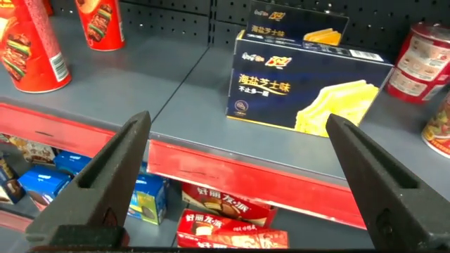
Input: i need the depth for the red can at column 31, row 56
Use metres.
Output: Roughly 0.280 metres.
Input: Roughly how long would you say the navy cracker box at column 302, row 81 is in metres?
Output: Roughly 0.170 metres.
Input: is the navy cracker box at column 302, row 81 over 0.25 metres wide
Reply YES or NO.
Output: NO.
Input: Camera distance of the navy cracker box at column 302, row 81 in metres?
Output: Roughly 0.272 metres.
